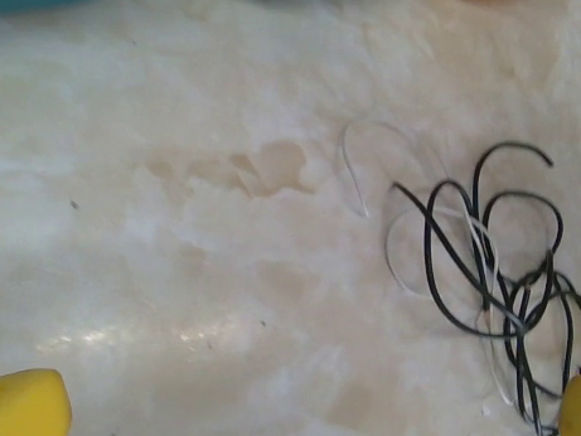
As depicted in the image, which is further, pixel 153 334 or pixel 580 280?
pixel 580 280

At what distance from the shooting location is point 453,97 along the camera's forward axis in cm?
30.9

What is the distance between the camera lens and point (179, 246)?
0.201m

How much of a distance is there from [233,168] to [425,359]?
13.8cm

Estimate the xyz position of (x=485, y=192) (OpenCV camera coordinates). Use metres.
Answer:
(0.123, -0.016, 0.306)

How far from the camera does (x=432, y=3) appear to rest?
0.318m

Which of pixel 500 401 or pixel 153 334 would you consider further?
pixel 500 401

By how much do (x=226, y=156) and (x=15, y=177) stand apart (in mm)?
82

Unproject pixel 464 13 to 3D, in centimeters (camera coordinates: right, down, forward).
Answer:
(12.0, -14.1, 33.4)

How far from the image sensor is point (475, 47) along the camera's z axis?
1.090ft

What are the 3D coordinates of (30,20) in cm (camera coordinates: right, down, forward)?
(-9.8, -7.4, 18.9)

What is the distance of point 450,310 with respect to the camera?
270 millimetres

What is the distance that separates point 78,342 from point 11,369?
0.021 m

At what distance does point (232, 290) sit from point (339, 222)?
0.066 m

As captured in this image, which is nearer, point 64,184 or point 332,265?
point 64,184

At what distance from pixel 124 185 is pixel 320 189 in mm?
92

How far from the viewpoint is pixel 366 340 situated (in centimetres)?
23.7

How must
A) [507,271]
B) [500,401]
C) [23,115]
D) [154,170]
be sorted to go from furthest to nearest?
1. [507,271]
2. [500,401]
3. [154,170]
4. [23,115]

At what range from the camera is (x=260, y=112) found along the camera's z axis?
233 mm

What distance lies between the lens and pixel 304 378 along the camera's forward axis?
216 mm

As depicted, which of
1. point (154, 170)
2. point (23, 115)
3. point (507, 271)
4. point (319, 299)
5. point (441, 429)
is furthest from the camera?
point (507, 271)

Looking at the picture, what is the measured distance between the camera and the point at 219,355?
0.655 feet

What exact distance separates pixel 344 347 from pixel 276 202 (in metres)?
0.074
